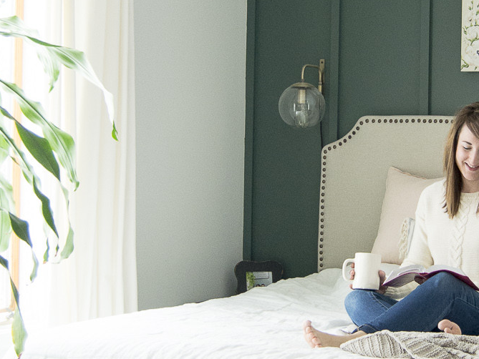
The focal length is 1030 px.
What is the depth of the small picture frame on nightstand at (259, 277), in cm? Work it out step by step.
Endpoints: (236, 279), (282, 265)
Physical span ~ 21.4 cm
Span in the image = sqrt((282 - 236)**2 + (279 - 265)**2) = 48 px
Distance from the camera = focal length * physical span / span in the image = 1030 * 21.4 / 48 = 459.2 cm
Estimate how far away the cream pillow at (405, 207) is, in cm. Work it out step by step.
Endpoints: (410, 174), (385, 261)
Physical span ~ 36.4 cm
Span in the image = sqrt((410 - 385)**2 + (261 - 174)**2) = 91 px
Distance from the camera = focal length * physical span / span in the image = 1030 * 36.4 / 91 = 412.0 cm
